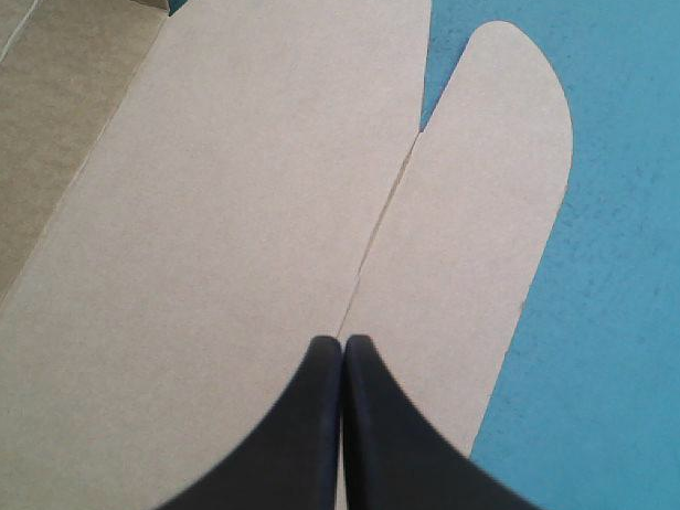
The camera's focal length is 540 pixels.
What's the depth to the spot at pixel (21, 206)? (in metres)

The spot at pixel (21, 206) sits about 0.336 metres away.

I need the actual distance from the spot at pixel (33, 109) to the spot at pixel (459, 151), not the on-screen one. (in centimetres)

approx 27.8 centimetres

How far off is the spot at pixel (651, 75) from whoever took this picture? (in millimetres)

372 millimetres.

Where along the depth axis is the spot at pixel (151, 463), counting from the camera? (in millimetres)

I'd say 312 millimetres.

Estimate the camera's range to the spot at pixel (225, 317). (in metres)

0.330 metres, roughly.

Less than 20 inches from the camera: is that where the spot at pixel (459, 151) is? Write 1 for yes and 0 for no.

1

